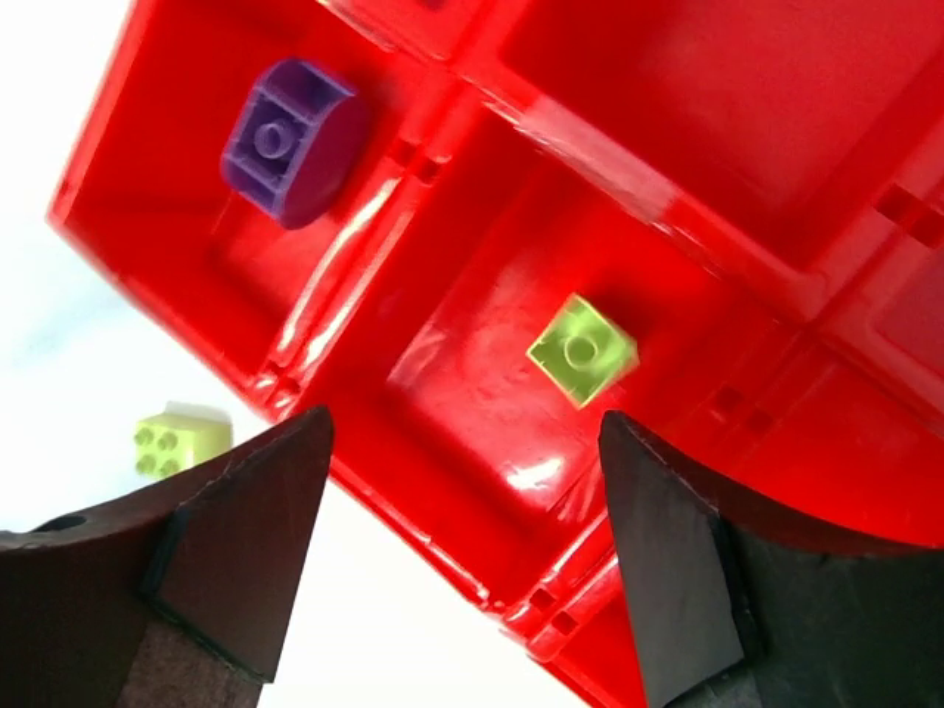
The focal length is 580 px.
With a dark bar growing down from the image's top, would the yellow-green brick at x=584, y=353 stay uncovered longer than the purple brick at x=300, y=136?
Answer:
yes
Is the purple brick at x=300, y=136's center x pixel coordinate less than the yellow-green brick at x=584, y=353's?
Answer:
yes
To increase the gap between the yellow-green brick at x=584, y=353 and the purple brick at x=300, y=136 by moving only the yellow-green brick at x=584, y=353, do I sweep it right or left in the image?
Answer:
right
